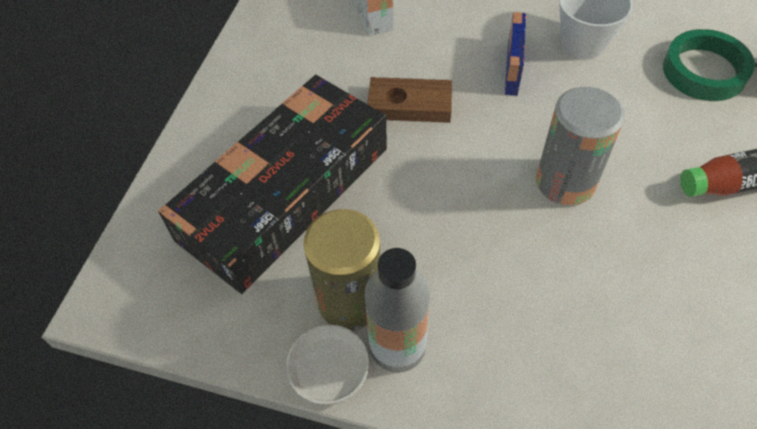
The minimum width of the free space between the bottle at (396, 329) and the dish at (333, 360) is 0.4 cm.
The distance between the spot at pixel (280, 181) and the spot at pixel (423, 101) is 21.4 cm.
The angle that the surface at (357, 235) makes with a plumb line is 90 degrees.
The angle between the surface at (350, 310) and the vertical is 0 degrees.
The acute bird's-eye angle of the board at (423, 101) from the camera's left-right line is 5 degrees.
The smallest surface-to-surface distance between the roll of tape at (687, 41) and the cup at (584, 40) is 6.5 cm.
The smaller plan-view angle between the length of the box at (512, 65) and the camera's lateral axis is 82 degrees.
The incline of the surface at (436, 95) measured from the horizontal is 0 degrees.
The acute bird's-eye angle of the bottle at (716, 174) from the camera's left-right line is 13 degrees.
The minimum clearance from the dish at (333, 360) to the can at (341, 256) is 0.3 cm.
